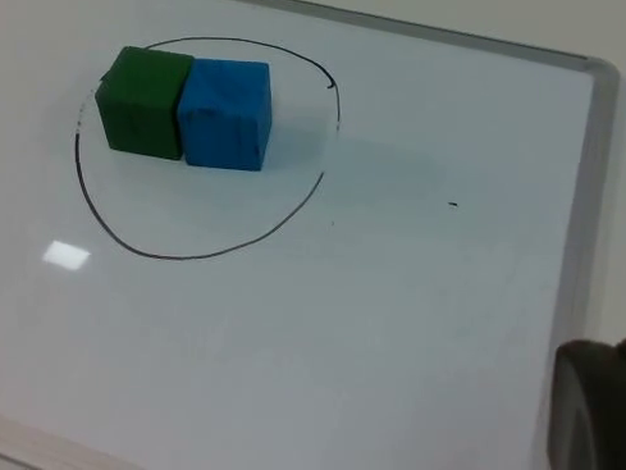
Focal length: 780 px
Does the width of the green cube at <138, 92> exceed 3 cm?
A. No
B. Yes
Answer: B
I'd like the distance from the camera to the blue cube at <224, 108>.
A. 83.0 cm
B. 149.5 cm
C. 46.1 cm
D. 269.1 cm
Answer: C
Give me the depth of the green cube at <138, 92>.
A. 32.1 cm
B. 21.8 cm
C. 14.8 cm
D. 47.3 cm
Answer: D
